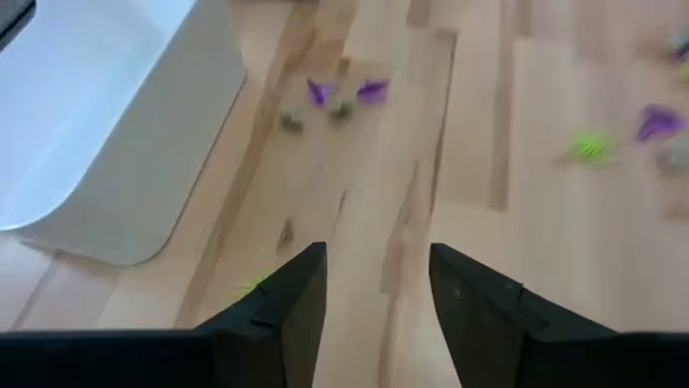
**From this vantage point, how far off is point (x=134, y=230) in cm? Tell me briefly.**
Roughly 18.4 cm from the viewpoint.

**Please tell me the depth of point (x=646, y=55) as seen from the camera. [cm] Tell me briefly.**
25.7 cm from the camera.

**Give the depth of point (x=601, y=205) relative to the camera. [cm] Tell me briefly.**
Its depth is about 20.8 cm.

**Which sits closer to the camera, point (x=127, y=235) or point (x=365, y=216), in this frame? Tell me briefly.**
The closer one is point (x=127, y=235).

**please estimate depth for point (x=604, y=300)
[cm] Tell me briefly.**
That's 18.4 cm.

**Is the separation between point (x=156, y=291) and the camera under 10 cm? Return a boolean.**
false

